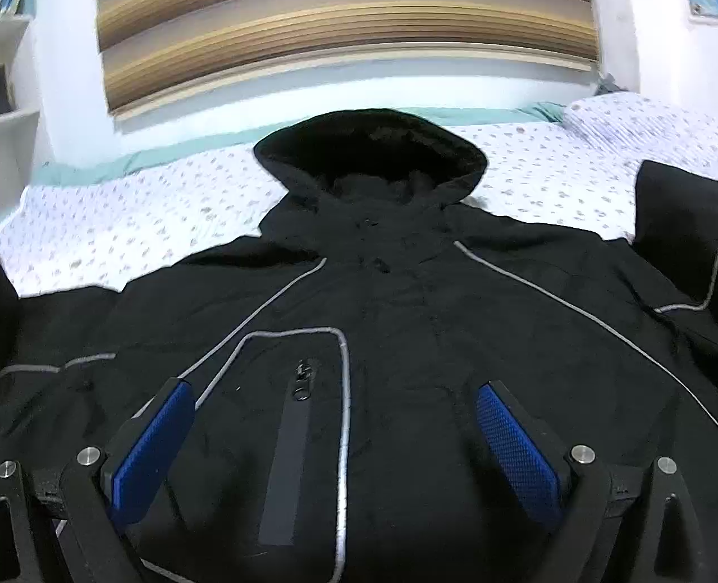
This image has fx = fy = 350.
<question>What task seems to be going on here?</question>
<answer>Handling or folding a garment</answer>
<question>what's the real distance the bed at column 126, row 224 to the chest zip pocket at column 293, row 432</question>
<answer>roughly 510 mm</answer>
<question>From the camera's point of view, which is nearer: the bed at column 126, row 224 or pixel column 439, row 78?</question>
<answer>the bed at column 126, row 224</answer>
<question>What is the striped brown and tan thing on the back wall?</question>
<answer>A window blind</answer>
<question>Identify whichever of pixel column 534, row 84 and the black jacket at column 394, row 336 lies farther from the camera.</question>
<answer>pixel column 534, row 84</answer>
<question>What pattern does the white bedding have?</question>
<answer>It is scattered with small printed motifs.</answer>
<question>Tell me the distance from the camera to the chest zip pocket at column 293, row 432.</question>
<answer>roughly 164 mm</answer>
